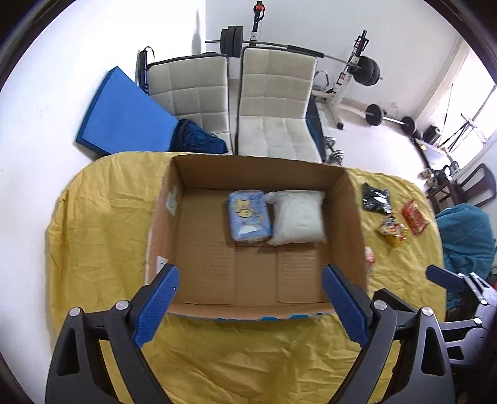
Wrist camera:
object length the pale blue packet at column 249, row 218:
11.1 cm
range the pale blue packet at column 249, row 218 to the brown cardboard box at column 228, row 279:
13.1 cm
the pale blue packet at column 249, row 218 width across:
7.8 cm
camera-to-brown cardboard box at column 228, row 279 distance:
35.4 cm
